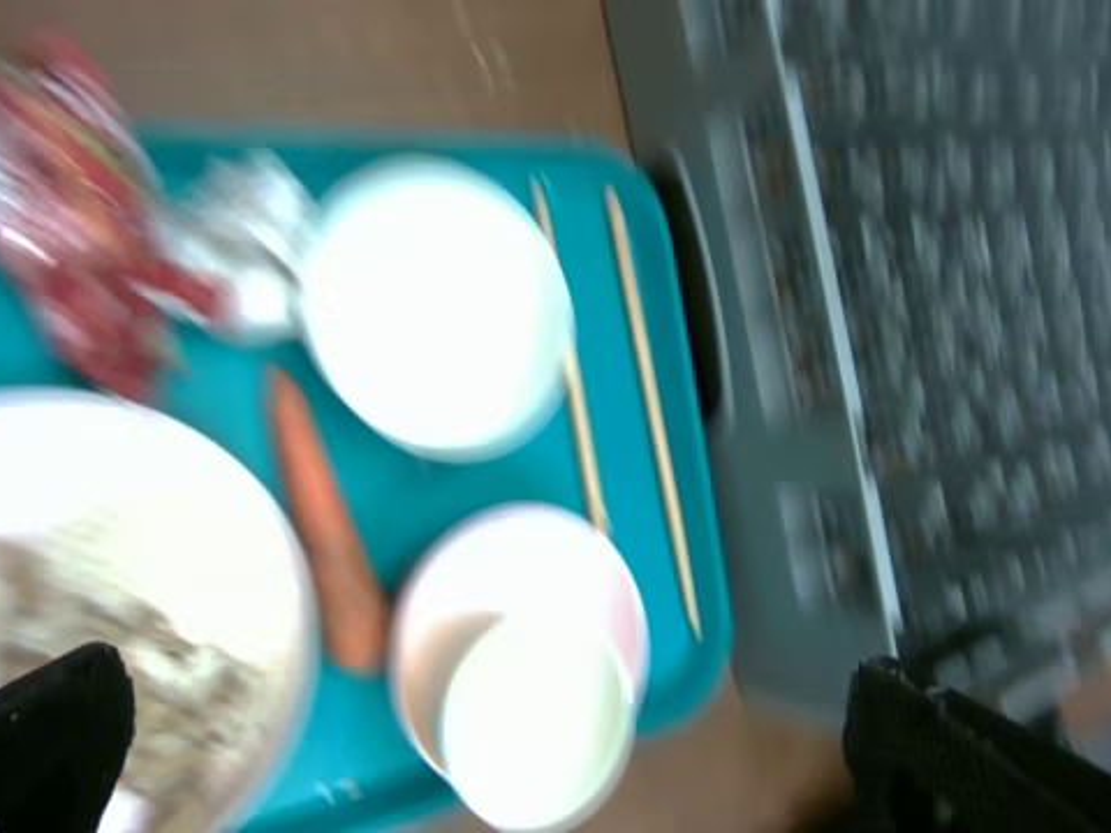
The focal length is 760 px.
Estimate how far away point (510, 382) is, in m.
0.325
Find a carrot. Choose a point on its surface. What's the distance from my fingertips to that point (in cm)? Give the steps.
Where the fingertips would meet: at (484, 685), depth ≈ 9.5 cm
Carrot: at (352, 598), depth ≈ 31.0 cm
Forward = object depth − fingertip depth = 31.0 − 9.5 = 21.5 cm
Right of the fingertips ≈ -5.6 cm
Down from the fingertips ≈ 4.0 cm
Distance = √(forward² + right² + down²) = √(21.5² + (-5.6)² + 4.0²) = 22.6 cm
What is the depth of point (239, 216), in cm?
29.5
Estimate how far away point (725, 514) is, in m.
0.416
